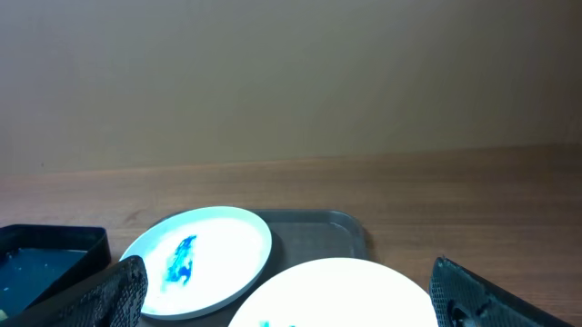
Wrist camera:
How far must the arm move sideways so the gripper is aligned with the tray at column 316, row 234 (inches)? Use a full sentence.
The lateral move that lines the hand up with the tray at column 316, row 234 is 1.4 inches to the right.
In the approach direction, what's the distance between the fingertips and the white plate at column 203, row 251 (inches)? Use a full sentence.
The axial distance from the jaws to the white plate at column 203, row 251 is 8.9 inches.
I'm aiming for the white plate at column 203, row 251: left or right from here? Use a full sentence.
The white plate at column 203, row 251 is positioned to the gripper's left.
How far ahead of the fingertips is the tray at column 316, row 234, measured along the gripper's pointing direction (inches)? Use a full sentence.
The approach-axis offset between the TCP and the tray at column 316, row 234 is 9.8 inches.
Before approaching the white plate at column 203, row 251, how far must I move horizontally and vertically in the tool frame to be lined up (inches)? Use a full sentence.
Aligning the claw with the white plate at column 203, row 251 in the gripper's frame takes 4.4 inches to the left and 7.5 inches down.
